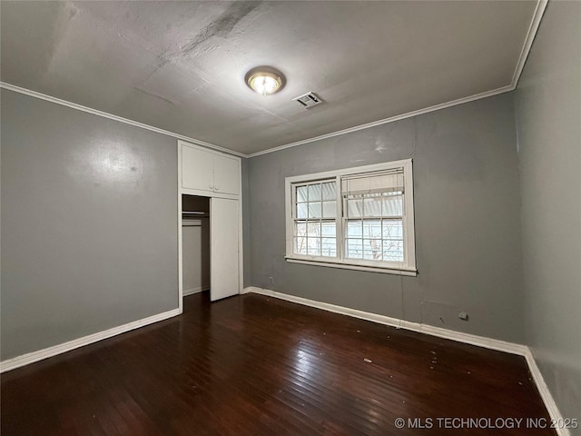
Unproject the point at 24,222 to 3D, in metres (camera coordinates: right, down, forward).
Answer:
(-2.68, 0.05, 2.40)

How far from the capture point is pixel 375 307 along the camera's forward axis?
10.8ft

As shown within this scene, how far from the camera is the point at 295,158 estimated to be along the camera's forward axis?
4203 mm

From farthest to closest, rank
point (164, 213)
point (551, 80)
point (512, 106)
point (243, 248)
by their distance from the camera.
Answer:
point (243, 248) > point (164, 213) > point (512, 106) > point (551, 80)

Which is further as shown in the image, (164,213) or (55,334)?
(164,213)

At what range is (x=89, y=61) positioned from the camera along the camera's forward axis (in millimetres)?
2004

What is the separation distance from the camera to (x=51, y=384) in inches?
81.2

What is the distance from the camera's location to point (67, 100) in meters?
2.62

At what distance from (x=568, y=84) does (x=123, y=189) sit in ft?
13.4

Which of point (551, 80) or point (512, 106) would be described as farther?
point (512, 106)

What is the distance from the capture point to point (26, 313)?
238 cm

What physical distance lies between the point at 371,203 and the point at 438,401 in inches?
90.3

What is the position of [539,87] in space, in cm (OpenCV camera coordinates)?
(179, -93, 170)

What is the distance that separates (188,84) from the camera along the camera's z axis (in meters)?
2.37

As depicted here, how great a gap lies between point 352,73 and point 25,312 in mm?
3967

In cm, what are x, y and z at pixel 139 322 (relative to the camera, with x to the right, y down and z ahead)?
(-204, 140, 320)

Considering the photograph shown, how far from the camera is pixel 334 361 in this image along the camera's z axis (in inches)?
92.5

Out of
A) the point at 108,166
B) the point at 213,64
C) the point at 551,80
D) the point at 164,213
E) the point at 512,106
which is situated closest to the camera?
the point at 551,80

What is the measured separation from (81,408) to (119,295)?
1455mm

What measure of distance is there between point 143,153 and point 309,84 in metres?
2.45

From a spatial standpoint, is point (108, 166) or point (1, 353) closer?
point (1, 353)

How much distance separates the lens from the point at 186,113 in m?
2.98

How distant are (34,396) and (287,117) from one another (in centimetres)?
366
